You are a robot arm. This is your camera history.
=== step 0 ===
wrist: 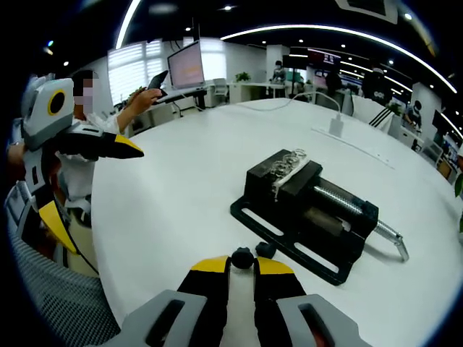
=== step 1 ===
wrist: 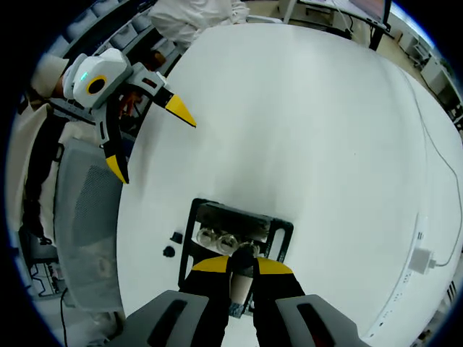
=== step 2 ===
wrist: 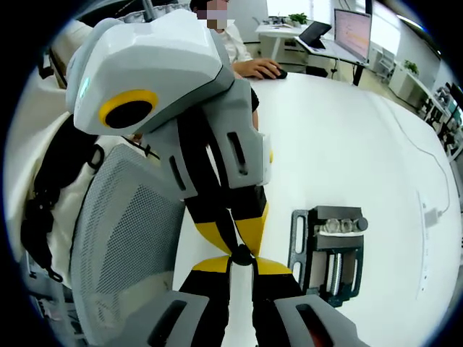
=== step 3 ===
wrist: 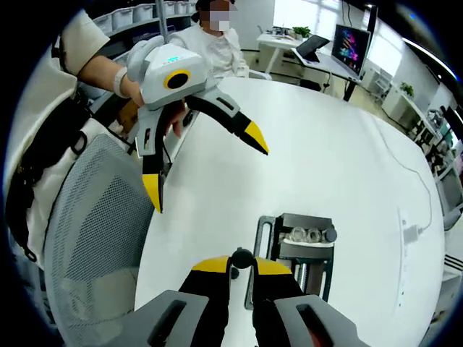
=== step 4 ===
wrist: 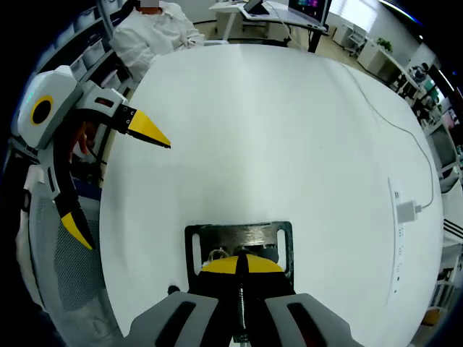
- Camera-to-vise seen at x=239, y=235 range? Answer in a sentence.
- In camera coordinates, the vise seen at x=239, y=235 has a depth of 0.144 metres.
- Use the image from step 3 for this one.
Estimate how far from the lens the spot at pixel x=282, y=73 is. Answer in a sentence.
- Measured from the camera, the spot at pixel x=282, y=73 is 2.234 metres away.
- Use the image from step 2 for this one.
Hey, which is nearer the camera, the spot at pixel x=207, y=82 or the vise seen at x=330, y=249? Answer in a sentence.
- The nearer to the camera, of the spot at pixel x=207, y=82 and the vise seen at x=330, y=249, is the spot at pixel x=207, y=82.
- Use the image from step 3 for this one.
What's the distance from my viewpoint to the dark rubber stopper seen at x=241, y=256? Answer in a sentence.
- The dark rubber stopper seen at x=241, y=256 is at a depth of 0.118 metres.
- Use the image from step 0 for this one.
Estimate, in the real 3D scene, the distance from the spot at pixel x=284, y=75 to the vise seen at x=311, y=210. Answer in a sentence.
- The distance from the spot at pixel x=284, y=75 to the vise seen at x=311, y=210 is 4.540 metres.
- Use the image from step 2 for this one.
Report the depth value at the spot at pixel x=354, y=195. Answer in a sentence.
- The range from the camera to the spot at pixel x=354, y=195 is 0.227 metres.
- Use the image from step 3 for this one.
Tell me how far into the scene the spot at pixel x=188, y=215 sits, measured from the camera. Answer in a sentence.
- The depth at the spot at pixel x=188, y=215 is 0.240 metres.
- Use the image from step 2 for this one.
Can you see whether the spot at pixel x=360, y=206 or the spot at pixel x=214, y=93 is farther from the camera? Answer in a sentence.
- Out of the spot at pixel x=360, y=206 and the spot at pixel x=214, y=93, the one further from the camera is the spot at pixel x=360, y=206.
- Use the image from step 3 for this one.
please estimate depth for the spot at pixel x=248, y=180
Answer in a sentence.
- The distance from the camera to the spot at pixel x=248, y=180 is 0.272 metres.
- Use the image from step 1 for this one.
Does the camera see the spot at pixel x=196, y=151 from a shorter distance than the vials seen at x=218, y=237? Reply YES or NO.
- NO
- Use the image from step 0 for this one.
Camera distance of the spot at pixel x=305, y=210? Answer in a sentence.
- Measured from the camera, the spot at pixel x=305, y=210 is 0.141 metres away.
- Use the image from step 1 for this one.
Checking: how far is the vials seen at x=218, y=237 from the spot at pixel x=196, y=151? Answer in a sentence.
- A straight line from the vials seen at x=218, y=237 to the spot at pixel x=196, y=151 would be 0.132 metres long.
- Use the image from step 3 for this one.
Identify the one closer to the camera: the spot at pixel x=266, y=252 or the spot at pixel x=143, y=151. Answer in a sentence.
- Comparing the spot at pixel x=266, y=252 and the spot at pixel x=143, y=151, the smaller distance from the camera belongs to the spot at pixel x=143, y=151.
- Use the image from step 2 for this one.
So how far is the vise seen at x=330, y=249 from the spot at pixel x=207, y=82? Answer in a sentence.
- Between the vise seen at x=330, y=249 and the spot at pixel x=207, y=82, the distance is 0.220 metres.
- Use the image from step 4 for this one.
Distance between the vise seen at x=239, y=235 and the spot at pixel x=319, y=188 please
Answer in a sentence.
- The vise seen at x=239, y=235 and the spot at pixel x=319, y=188 sit about 0.140 metres from each other.
